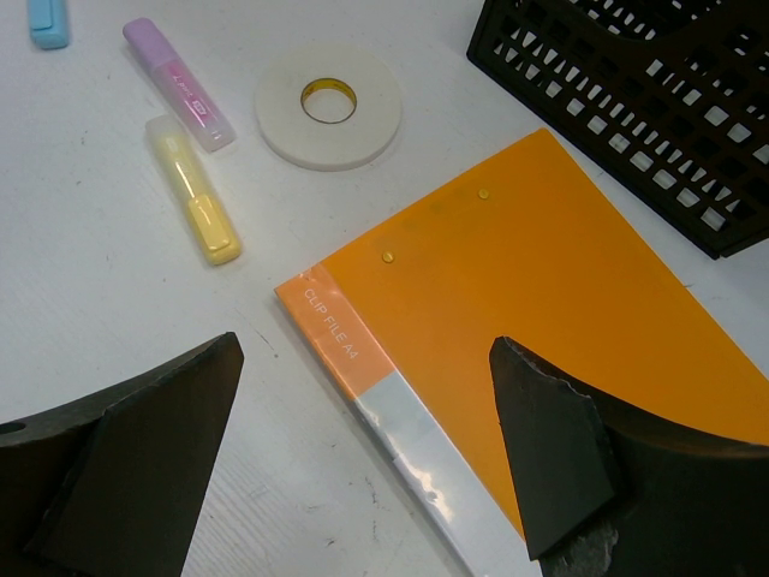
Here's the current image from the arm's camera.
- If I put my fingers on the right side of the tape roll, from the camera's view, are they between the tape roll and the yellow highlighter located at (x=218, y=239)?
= no
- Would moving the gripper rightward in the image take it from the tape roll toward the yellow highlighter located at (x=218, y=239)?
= no
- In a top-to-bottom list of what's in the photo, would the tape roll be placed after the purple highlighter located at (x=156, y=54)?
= yes
